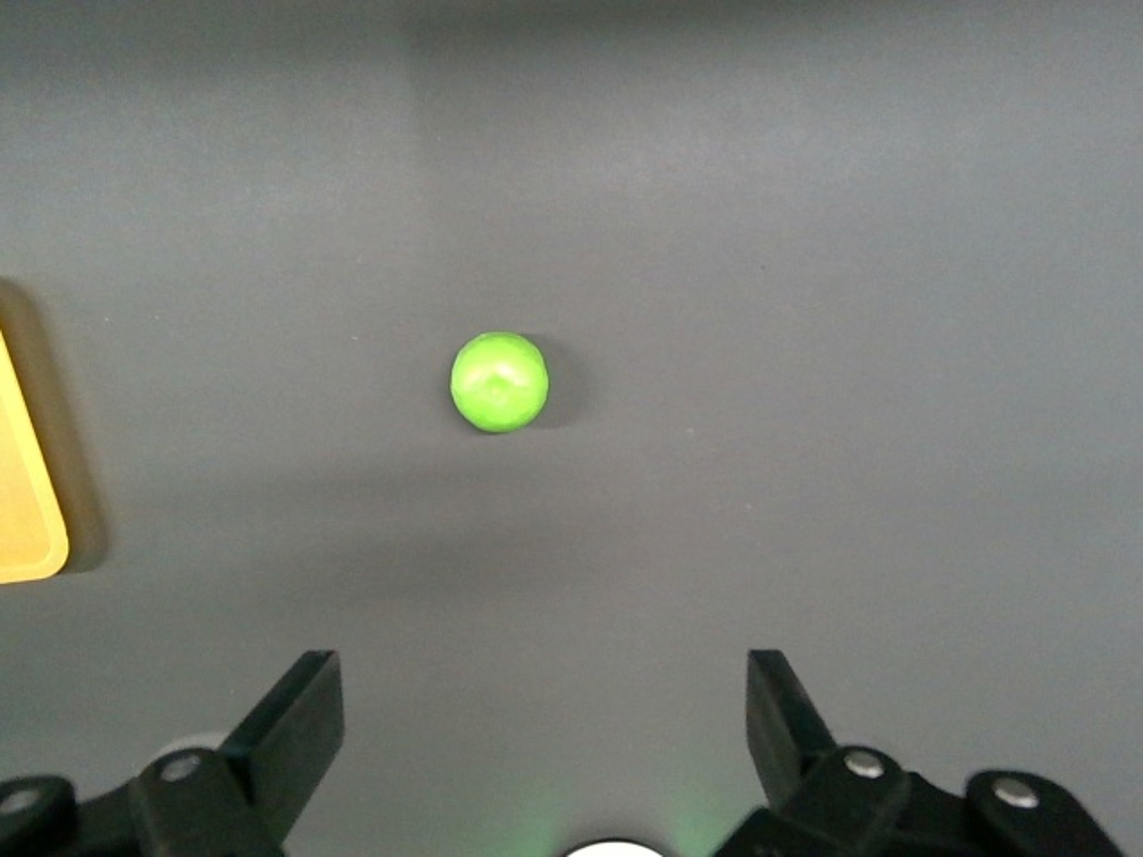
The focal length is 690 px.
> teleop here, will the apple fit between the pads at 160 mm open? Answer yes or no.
yes
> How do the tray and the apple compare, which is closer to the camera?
The apple, by the look of it.
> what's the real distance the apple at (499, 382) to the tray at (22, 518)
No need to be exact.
The distance is about 455 mm.
